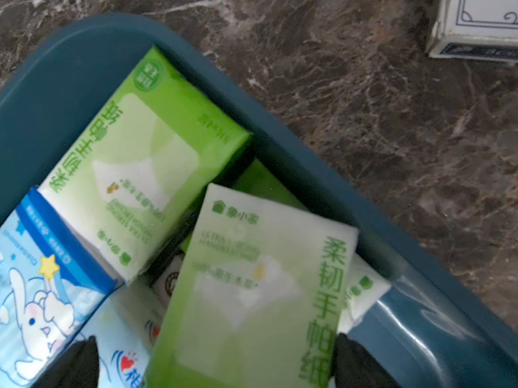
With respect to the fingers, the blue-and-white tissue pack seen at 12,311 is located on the left.
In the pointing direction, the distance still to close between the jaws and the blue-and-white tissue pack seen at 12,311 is 3.0 cm.
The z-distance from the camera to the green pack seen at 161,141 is 12.0 cm.
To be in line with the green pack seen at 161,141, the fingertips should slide 1.9 cm left.
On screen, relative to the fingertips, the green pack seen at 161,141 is higher.
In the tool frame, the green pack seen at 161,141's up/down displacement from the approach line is 4.1 cm up.
